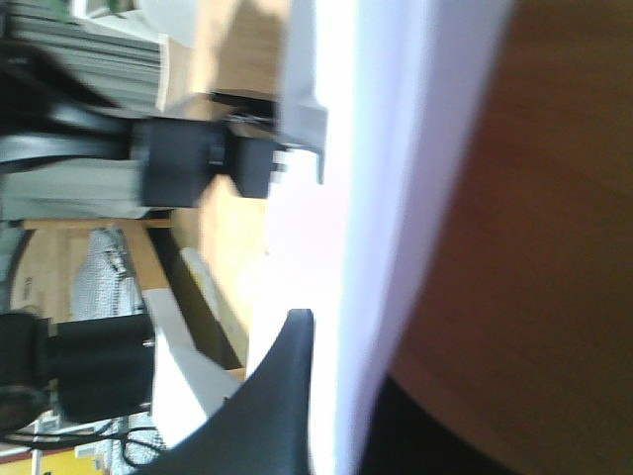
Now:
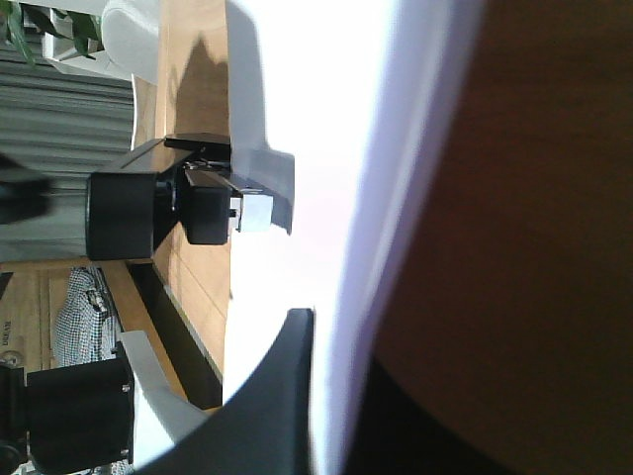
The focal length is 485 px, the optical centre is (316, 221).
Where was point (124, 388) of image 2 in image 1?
[145, 343]
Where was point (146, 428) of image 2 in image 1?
[168, 384]
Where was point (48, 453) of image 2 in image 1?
[72, 401]
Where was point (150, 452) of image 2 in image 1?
[172, 408]
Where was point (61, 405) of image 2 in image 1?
[87, 356]
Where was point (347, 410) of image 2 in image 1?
on the gripper
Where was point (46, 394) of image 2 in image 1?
[73, 344]
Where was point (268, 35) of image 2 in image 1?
out of view
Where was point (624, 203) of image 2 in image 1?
out of view
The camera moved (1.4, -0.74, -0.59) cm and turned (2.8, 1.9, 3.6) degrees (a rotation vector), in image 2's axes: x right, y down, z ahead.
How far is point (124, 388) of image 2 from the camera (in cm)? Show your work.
Same point in image 1: (145, 343)
Lens distortion: small
Corrected for the turn = (145, 343) rotated by (-2.8, -1.9, -3.6) degrees = (133, 382)
Shift in x = 133 − 124 = 9 px, too small to triangulate
Depth ≈ 45.5 cm
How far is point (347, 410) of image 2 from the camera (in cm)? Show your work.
Same point in image 1: it moves with the camera, so can't triangulate
Depth ≈ 7.5 cm
